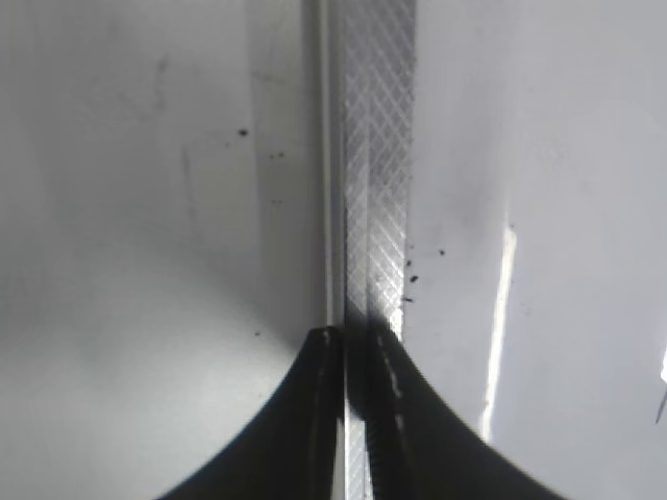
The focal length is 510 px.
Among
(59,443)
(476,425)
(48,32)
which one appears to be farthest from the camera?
(476,425)

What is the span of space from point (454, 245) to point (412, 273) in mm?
13

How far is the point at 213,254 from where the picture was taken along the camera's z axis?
0.114m

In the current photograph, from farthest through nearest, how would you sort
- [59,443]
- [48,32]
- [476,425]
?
1. [476,425]
2. [59,443]
3. [48,32]

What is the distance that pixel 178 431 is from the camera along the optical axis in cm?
12.6

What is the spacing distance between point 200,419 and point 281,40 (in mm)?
90

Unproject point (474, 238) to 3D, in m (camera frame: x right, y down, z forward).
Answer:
(0.035, 0.001, 0.126)

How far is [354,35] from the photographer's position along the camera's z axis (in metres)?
0.099

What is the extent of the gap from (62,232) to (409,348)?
84 mm

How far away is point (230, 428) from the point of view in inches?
5.09

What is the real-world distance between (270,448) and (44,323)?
0.213 feet

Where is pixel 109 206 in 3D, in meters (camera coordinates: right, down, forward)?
(-0.046, -0.005, 0.105)

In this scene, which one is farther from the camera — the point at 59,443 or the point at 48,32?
the point at 59,443

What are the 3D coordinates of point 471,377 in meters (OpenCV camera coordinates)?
(0.038, 0.039, 0.140)

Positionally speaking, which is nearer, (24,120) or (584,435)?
(24,120)

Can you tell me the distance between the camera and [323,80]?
0.107 meters

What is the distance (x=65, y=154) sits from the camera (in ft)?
0.327

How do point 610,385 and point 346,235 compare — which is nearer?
point 346,235

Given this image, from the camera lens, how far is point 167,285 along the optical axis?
0.114m

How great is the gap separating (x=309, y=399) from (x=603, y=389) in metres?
0.111

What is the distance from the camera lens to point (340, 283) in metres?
0.115

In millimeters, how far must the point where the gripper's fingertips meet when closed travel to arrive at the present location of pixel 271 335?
21

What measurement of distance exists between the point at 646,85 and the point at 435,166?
57 millimetres

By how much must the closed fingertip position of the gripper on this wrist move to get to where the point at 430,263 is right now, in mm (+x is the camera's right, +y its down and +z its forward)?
(21, -28, 5)

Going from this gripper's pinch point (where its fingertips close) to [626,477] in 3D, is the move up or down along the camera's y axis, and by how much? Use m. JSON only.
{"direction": "down", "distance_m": 0.046}

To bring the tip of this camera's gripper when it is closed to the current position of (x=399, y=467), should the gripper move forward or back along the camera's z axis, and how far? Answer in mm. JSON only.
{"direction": "back", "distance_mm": 51}

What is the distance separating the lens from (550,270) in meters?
0.135
